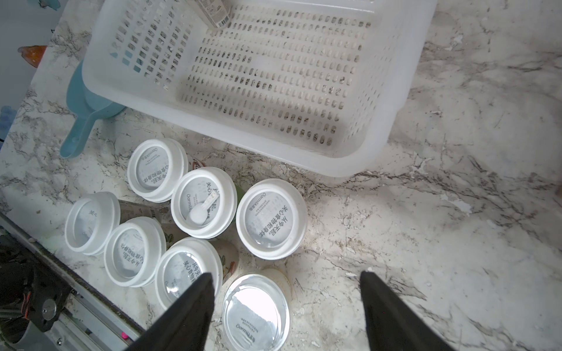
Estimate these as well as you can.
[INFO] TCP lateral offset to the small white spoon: 3.5 in left
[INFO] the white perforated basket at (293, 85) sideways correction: 0.5 in right
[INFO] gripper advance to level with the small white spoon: 4.2 in
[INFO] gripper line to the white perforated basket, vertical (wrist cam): 2.7 in up
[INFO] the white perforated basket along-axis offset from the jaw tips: 9.3 in
